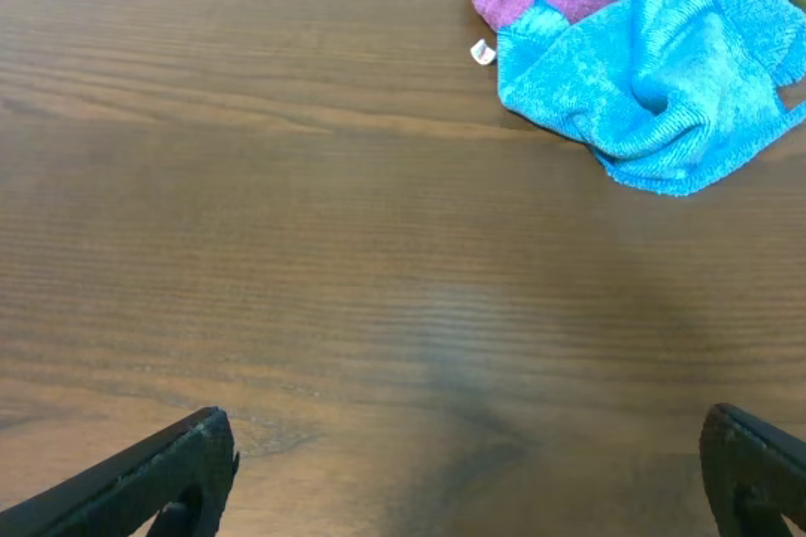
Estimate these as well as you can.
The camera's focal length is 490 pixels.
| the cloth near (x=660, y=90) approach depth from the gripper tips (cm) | 19.6 |
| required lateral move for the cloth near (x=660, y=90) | right |
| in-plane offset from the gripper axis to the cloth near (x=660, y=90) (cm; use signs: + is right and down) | [10.3, -5.0] |
